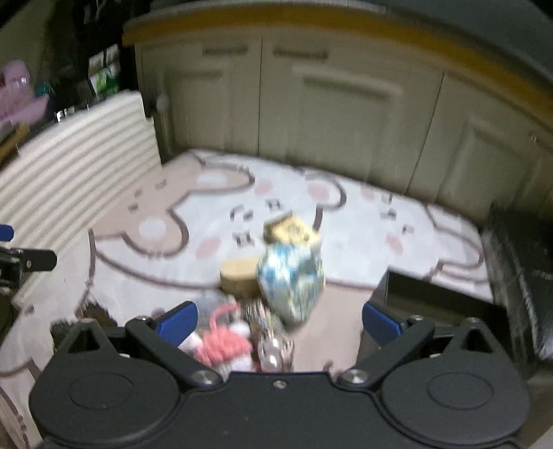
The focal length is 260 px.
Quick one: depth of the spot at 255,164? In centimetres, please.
Close to 56 centimetres.
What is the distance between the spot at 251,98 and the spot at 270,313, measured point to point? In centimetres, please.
About 46 centimetres apart.
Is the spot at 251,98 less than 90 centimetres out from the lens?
Yes.
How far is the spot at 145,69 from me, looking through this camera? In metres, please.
Close to 0.51 metres.
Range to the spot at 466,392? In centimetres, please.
I'd say 4 centimetres.
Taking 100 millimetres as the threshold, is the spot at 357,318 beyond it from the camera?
Yes.
